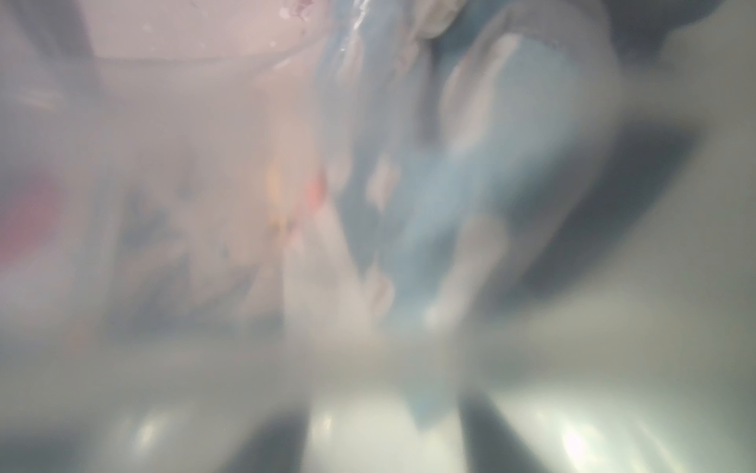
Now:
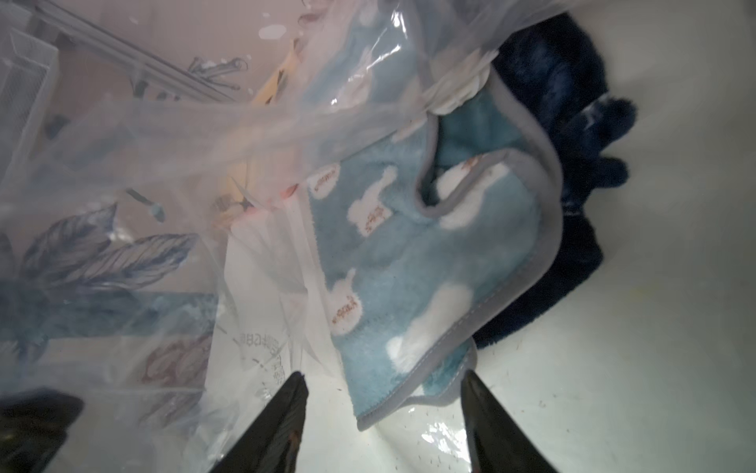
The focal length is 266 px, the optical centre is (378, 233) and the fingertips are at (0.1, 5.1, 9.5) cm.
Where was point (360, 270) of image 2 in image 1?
[383, 248]
